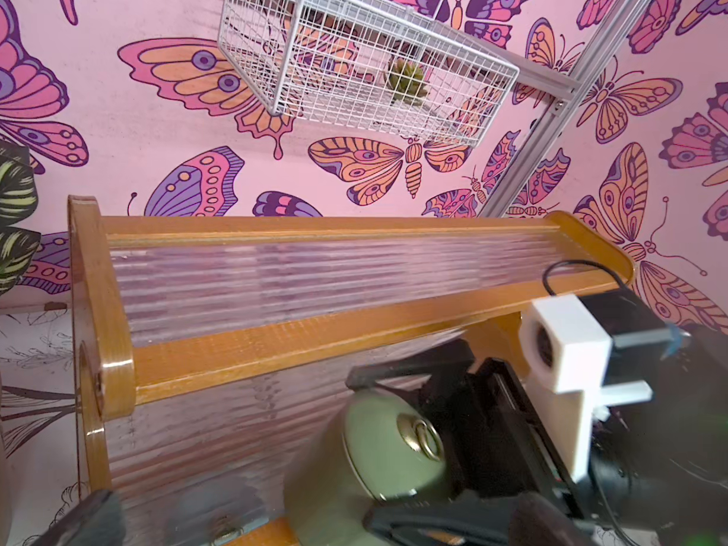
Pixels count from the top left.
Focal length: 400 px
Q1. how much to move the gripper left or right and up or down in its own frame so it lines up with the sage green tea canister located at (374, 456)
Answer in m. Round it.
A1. You'd move 0.03 meters right and 0.08 meters down.

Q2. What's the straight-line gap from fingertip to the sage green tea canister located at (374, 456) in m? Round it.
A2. 0.12 meters from the fingertips.

